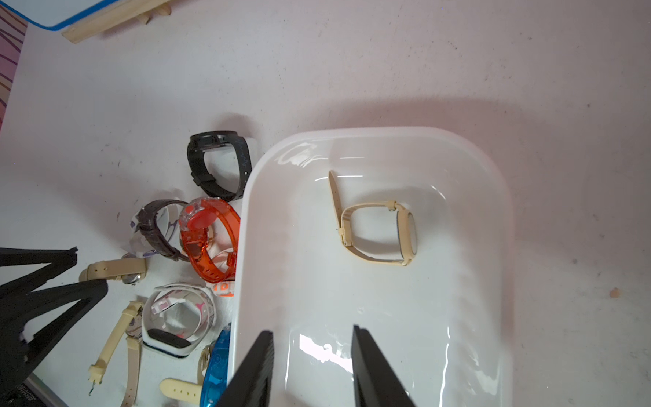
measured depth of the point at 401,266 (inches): 8
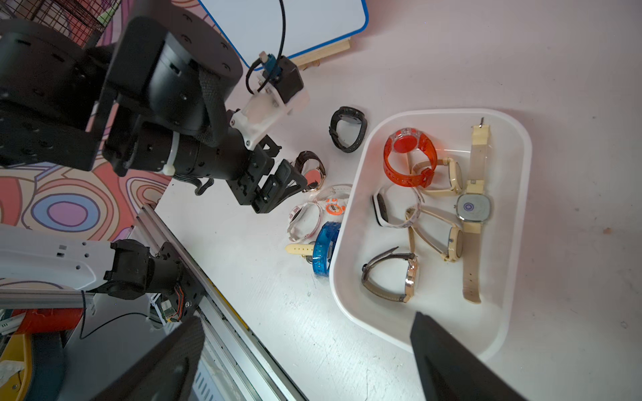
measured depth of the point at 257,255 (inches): 16
